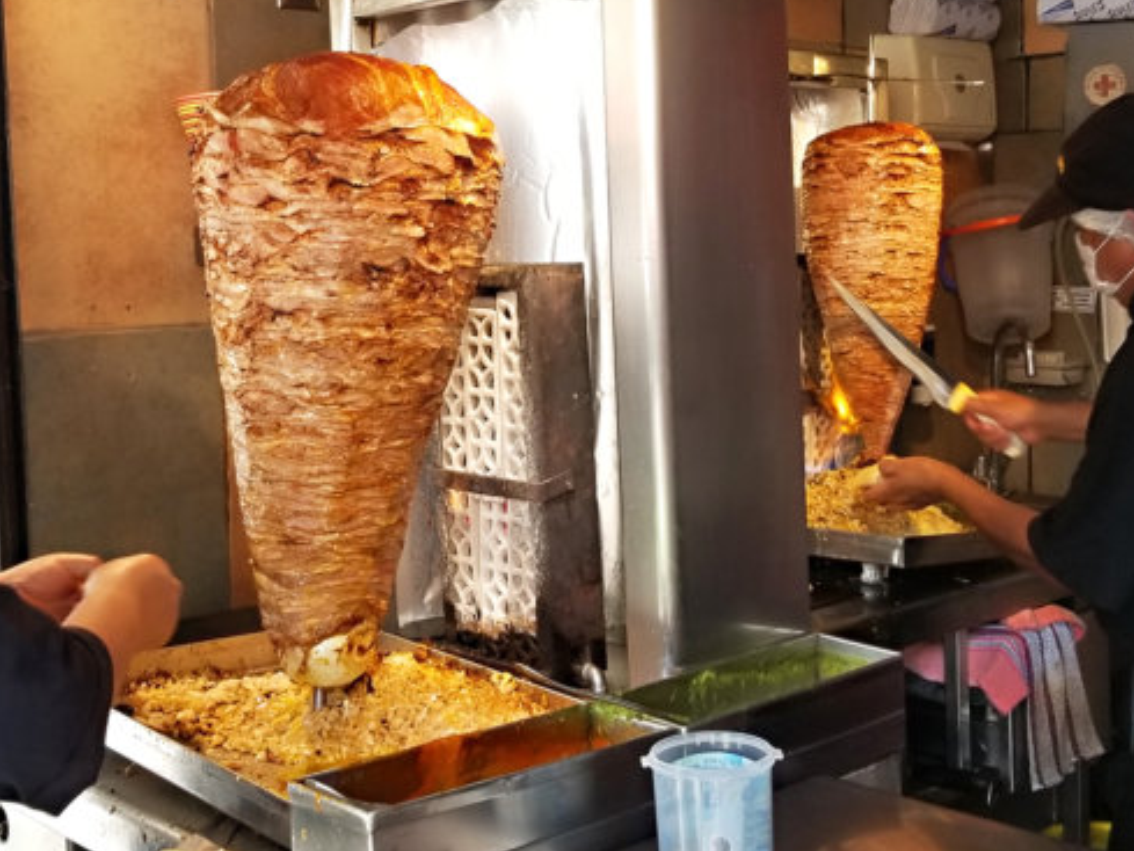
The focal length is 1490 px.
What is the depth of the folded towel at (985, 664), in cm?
338.7
